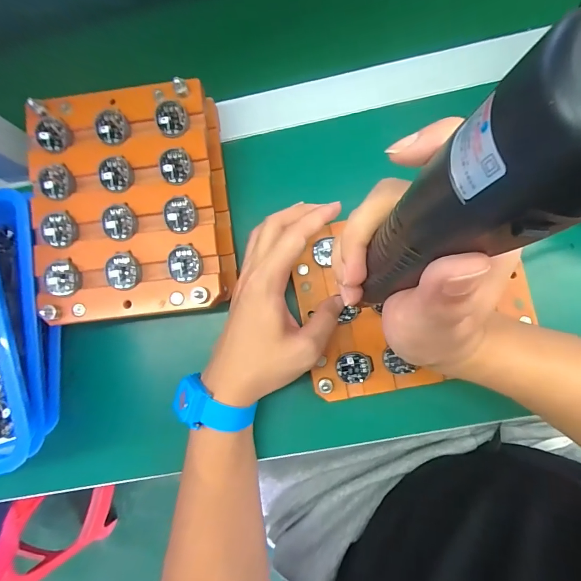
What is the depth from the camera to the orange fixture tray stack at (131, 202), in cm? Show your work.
Edges: (131, 87), (131, 318)
Real size across the view ≈ 19.5 cm
Apparent size = 318 - 87 = 231 px
Focal length ≈ 370 px
Depth = focal length × real size / apparent size = 370 × 19.5 / 231 = 31.2 cm
